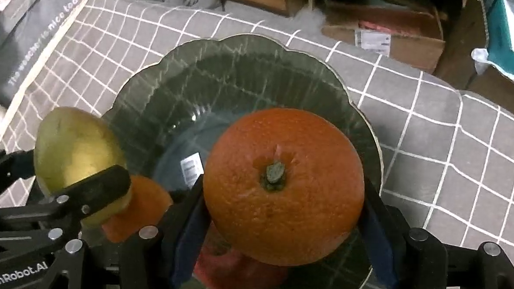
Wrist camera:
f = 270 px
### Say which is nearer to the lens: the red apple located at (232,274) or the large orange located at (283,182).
The large orange

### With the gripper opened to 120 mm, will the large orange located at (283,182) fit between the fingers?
Yep

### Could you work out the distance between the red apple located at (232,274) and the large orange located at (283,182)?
9.5 cm

